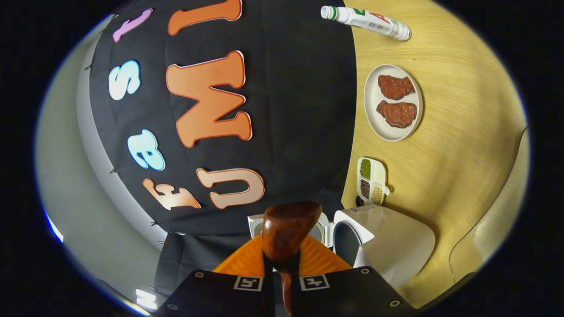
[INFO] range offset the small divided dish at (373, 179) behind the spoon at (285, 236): 15.8 inches
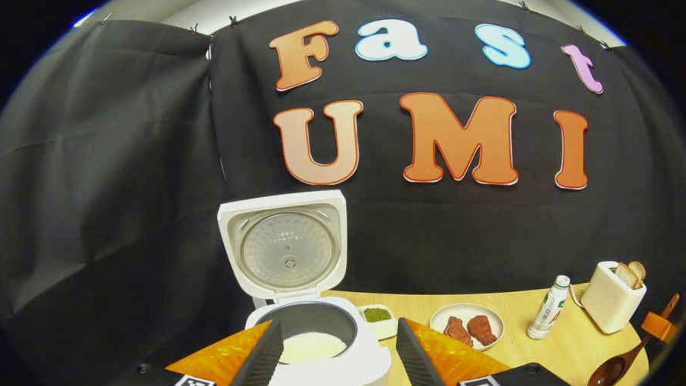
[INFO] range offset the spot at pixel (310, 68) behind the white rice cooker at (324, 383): 21.6 inches
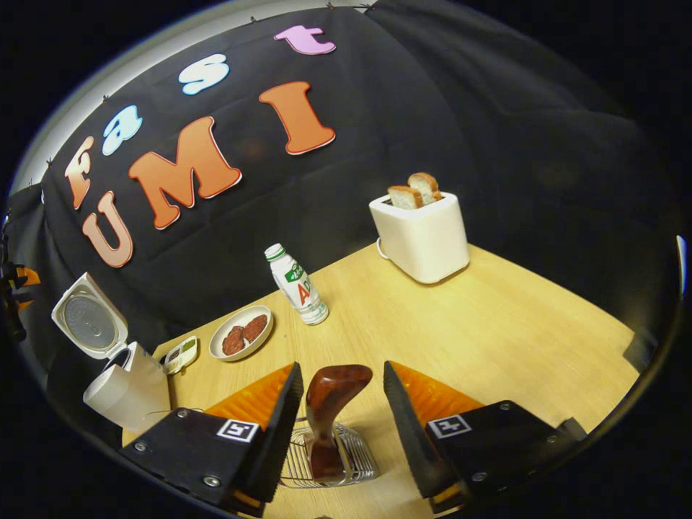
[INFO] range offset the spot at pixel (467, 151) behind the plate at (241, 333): 5.7 inches
